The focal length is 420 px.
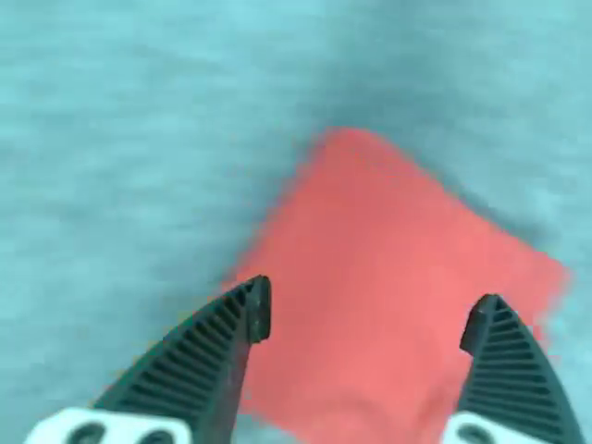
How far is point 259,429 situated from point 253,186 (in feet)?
0.429

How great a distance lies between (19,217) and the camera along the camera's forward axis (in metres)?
0.196

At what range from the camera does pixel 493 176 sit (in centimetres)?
22.7

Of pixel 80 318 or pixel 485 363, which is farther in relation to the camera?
pixel 80 318

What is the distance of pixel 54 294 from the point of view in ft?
0.672

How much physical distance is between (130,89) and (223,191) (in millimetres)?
63

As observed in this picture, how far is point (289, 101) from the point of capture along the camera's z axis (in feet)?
0.678

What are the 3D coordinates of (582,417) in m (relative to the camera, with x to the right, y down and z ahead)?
(0.183, 0.126, 0.261)

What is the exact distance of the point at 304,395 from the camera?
0.723 feet

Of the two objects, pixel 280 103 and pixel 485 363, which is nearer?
pixel 485 363

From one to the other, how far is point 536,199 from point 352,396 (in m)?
0.147

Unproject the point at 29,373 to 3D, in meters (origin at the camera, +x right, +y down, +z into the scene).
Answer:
(-0.131, 0.078, 0.210)

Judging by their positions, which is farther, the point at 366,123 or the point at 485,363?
the point at 366,123

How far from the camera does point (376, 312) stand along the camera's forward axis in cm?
21.7

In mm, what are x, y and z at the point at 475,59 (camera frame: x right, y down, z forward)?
(95, -82, 218)

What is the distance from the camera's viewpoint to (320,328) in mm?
215

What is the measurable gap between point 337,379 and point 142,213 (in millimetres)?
131

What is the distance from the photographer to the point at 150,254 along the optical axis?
8.22 inches

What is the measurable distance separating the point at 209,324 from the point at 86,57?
0.148 m

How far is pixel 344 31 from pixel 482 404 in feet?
0.585

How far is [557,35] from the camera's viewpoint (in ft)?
0.729
